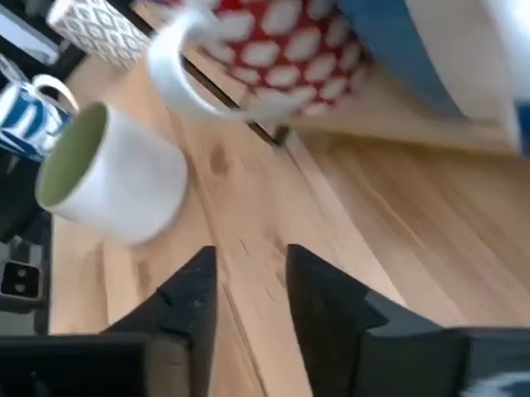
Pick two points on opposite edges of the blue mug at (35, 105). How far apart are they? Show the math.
Real span ≈ 10.2 cm
Opposite edges: (7, 149), (54, 77)
Apparent span = √((54 - 7)² + (149 - 77)²) = 86 px
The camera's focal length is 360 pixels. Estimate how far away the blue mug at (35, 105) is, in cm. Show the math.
Depth = focal length × real span / apparent span = 360 × 10.2 / 86 = 42.7 cm
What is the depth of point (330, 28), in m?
0.145
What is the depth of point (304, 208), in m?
0.232
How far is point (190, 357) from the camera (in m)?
0.060
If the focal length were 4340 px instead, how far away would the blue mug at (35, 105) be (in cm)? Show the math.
Depth = focal length × real span / apparent span = 4340 × 10.2 / 86 = 514.7 cm
